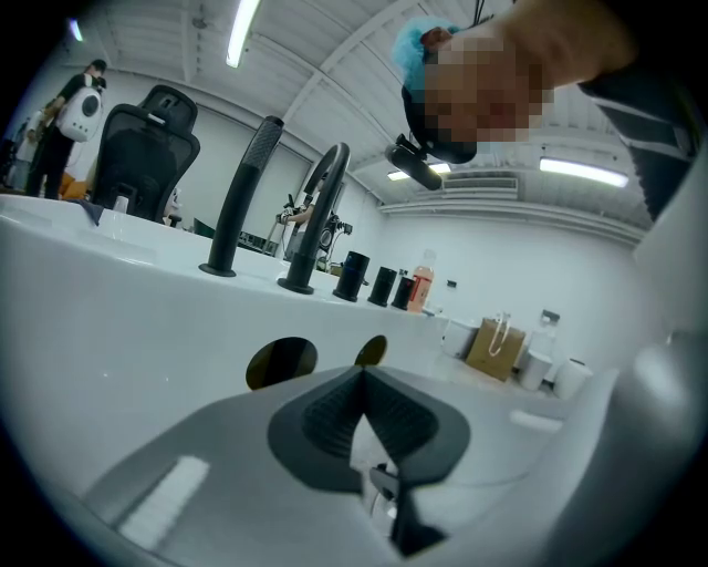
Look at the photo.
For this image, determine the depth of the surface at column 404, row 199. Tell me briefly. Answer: It's roughly 3.73 m from the lens.
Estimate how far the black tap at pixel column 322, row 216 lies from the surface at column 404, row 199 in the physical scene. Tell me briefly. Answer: About 4.18 m, straight-line.
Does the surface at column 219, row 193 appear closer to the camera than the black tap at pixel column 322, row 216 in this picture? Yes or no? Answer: no
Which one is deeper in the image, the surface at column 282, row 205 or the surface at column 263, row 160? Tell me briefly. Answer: I think the surface at column 282, row 205.
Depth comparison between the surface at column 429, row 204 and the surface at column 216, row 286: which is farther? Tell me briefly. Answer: It's the surface at column 429, row 204.
